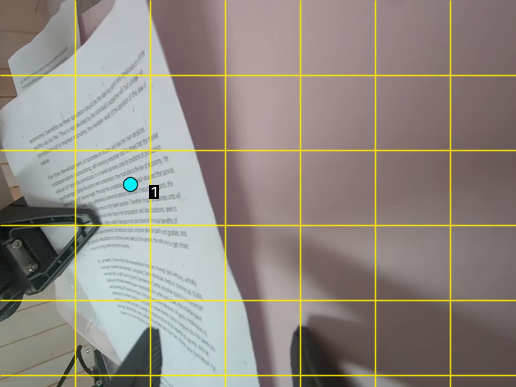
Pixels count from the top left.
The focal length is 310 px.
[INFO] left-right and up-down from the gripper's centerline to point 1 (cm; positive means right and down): -5.1, -0.2
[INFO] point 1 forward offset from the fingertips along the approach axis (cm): 9.0
